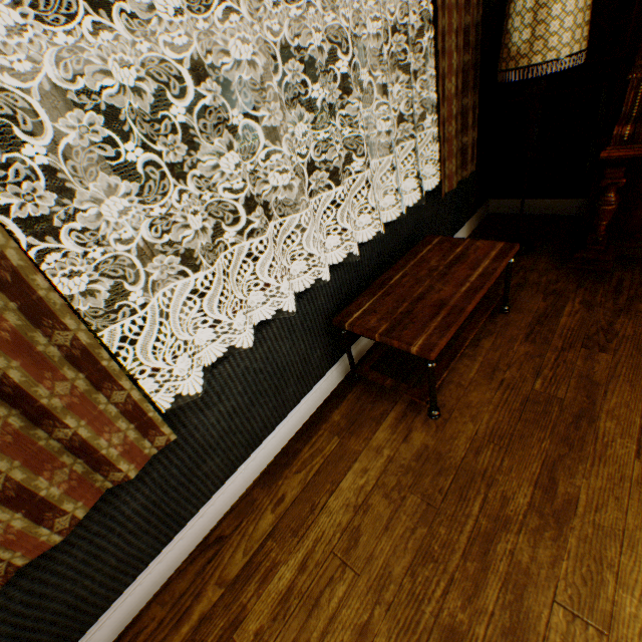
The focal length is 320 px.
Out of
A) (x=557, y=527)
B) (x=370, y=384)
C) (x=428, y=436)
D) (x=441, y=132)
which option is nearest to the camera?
(x=557, y=527)

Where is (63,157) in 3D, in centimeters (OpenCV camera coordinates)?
(-81, -52, 102)

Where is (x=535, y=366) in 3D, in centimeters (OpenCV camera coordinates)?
(133, 28, 199)

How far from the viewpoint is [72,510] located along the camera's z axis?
3.51 ft

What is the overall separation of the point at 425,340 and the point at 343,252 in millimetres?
841

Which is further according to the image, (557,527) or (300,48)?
(300,48)

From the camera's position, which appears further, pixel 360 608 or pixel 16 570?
pixel 360 608

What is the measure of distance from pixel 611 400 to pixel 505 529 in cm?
94

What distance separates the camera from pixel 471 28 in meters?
2.28

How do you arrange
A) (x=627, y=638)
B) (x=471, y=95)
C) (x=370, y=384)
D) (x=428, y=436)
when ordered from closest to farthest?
(x=627, y=638)
(x=428, y=436)
(x=370, y=384)
(x=471, y=95)

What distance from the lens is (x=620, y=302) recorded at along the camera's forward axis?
2.22 meters

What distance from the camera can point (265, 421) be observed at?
5.96 ft

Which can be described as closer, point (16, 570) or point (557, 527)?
point (16, 570)

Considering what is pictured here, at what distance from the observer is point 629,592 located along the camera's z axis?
1150mm

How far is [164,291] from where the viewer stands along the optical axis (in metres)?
1.32

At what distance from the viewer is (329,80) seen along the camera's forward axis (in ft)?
64.6

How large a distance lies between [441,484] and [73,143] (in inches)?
79.3

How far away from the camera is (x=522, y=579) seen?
49.1 inches

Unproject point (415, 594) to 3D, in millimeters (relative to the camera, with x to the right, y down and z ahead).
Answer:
(380, 1096, 1287)

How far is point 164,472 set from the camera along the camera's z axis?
4.62 feet

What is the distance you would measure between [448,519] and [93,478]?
1.46 m

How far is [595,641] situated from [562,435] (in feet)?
2.61

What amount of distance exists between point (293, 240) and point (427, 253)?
347cm
